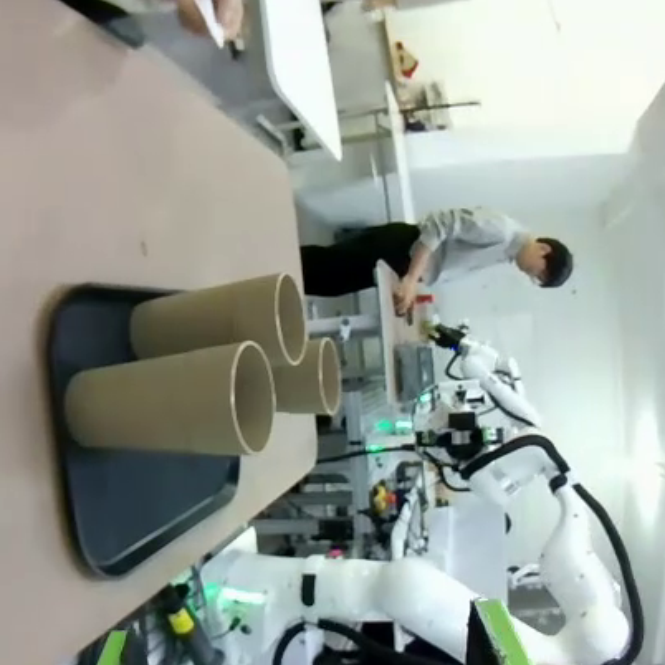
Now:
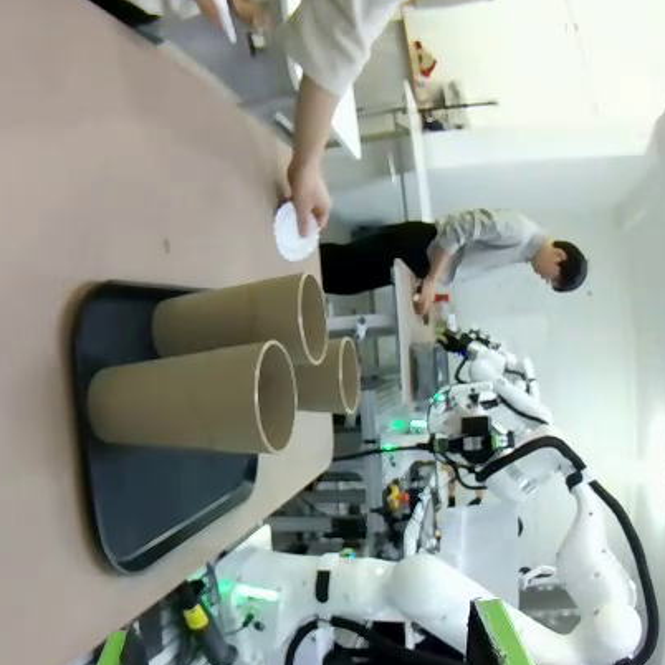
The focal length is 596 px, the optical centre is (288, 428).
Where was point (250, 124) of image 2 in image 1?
[230, 127]
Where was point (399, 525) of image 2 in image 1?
[386, 526]
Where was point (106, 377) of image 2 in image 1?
[83, 381]
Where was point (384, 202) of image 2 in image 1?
[367, 204]
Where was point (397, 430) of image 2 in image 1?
[383, 431]
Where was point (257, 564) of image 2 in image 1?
[242, 567]
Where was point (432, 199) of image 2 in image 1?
[415, 200]
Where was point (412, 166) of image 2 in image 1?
[394, 167]
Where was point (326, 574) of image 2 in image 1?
[312, 577]
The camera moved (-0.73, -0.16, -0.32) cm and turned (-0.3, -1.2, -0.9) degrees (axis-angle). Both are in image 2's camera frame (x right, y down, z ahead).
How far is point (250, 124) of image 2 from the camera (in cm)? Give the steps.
Match in image 1: (230, 127)
Lens distortion: too large to triangulate
Depth ≈ 82.4 cm
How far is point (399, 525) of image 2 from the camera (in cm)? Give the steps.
Match in image 1: (386, 526)
Lens distortion: small
Corrected for the turn = (386, 526) rotated by (0.3, 1.2, 0.9) degrees = (397, 525)
Disparity in x = 397 - 399 = -2 px, too small to triangulate
Depth ≈ 267.3 cm
